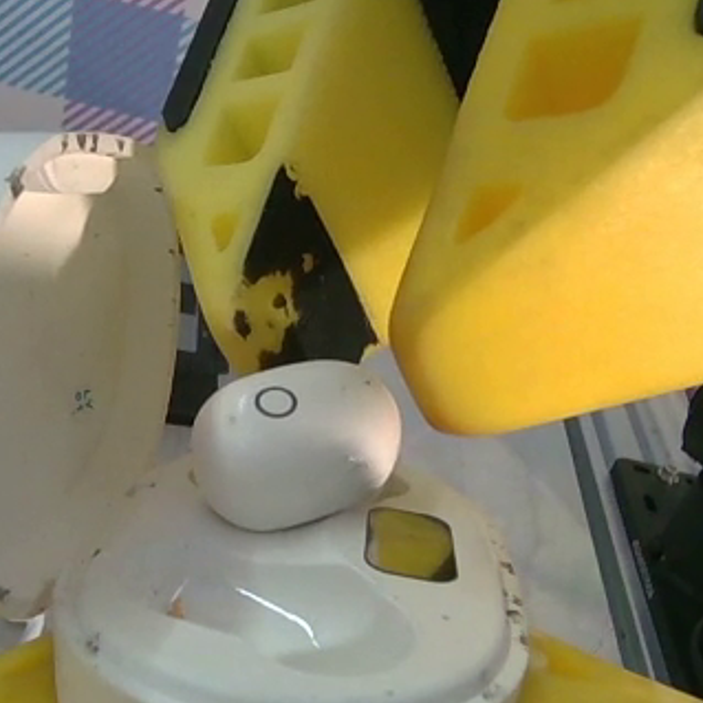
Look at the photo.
Measured across, the white earbud comes to 20 millimeters.
The distance separating the white earbud at pixel (285, 448) and the open charging case at pixel (278, 653) is roughly 17 millimeters.
